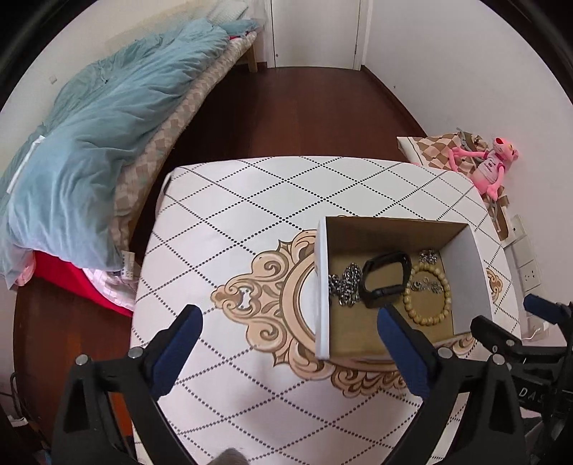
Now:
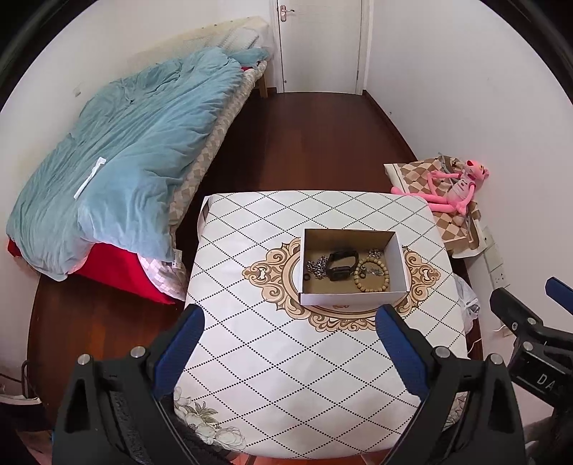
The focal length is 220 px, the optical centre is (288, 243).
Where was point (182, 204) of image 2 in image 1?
[138, 186]
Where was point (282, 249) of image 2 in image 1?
[279, 251]
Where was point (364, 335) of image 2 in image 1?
hidden
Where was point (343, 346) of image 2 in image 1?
[386, 412]
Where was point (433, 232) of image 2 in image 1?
[488, 223]
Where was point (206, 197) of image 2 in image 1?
[169, 174]
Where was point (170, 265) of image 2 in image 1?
[119, 275]
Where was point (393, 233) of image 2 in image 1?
[464, 226]
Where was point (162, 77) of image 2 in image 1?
[140, 53]
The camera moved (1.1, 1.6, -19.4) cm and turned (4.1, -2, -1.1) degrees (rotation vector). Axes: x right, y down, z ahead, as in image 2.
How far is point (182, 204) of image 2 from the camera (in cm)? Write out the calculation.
Match in image 1: (138, 186)
Lens distortion: too large to triangulate
Estimated depth ~ 57.4 cm
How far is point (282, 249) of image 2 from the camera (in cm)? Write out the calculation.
Match in image 1: (279, 251)
Lens distortion: small
Corrected for the turn = (279, 251) rotated by (-4.1, 2, 1.1) degrees = (286, 267)
Disparity in y = 267 - 249 = 18 px
Pixels from centre = 267 - 243 = 24 px
Depth = (focal length * move down - pixels from centre * move ahead) / disparity = (220 * 1.6 - 24 * (-19.4)) / 18 = (352 - (-465.6)) / 18 = 817.6 / 18 = 45.4 cm
